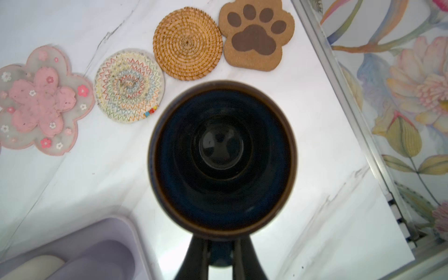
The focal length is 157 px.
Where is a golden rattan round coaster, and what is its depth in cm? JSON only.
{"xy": [188, 44], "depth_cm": 24.2}
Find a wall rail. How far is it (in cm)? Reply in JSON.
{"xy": [339, 84], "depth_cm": 29.6}
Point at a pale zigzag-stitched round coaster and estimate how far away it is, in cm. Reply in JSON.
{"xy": [128, 86], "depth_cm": 23.7}
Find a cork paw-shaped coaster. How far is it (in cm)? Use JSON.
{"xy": [257, 33], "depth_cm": 24.0}
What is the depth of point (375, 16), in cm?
21.7
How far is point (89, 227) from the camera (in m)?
0.221
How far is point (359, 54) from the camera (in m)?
0.255
